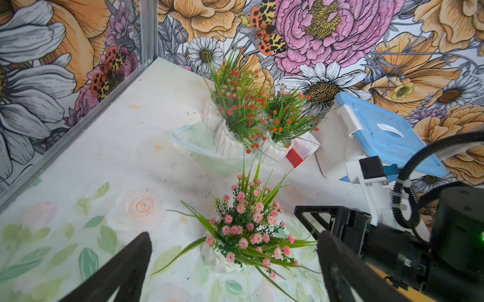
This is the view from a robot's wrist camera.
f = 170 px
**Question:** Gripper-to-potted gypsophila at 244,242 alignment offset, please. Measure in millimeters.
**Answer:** 9 millimetres right, then 102 millimetres down

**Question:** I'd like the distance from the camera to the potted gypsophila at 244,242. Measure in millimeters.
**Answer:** 205 millimetres

